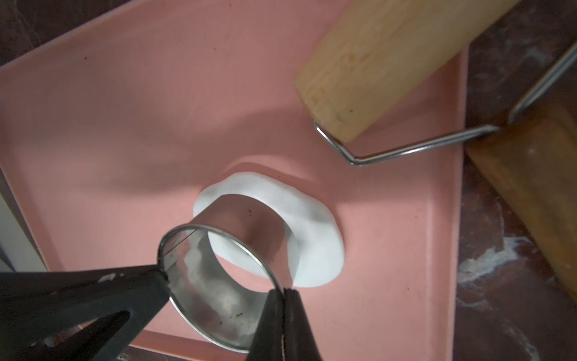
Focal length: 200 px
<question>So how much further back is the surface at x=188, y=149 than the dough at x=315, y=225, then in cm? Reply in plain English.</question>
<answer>2.1 cm behind.</answer>
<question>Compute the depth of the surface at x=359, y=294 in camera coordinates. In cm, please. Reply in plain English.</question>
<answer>The camera is 14.3 cm from the surface at x=359, y=294.</answer>
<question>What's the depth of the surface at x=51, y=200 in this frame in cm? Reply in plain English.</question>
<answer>Estimated at 21.2 cm.</answer>
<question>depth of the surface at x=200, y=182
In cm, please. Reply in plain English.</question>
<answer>15.5 cm, roughly.</answer>
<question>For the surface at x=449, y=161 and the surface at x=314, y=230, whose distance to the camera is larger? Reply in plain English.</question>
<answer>The more distant is the surface at x=314, y=230.</answer>
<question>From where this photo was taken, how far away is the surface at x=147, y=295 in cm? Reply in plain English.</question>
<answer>Looks like 9.4 cm.</answer>
